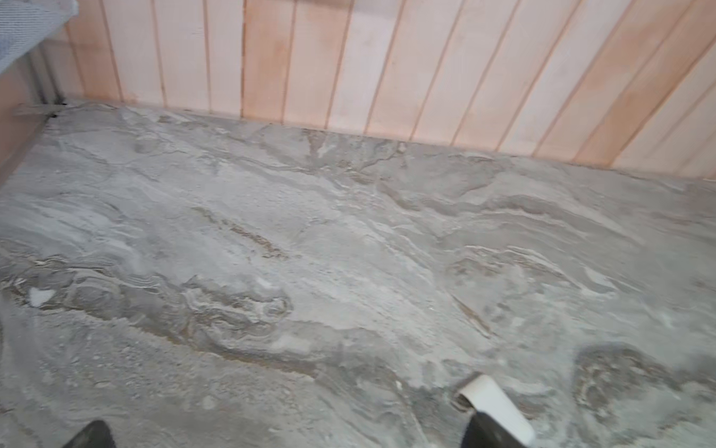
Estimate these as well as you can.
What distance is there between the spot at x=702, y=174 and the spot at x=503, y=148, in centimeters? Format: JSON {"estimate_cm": 35.3}
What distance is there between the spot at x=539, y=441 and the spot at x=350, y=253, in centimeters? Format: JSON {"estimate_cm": 22.0}
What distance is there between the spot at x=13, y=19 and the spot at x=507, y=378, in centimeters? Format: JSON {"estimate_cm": 54.5}
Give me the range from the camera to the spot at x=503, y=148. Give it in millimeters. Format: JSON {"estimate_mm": 659}
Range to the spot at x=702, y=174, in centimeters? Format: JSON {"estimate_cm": 74.4}
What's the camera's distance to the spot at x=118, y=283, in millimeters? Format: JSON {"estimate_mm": 298}
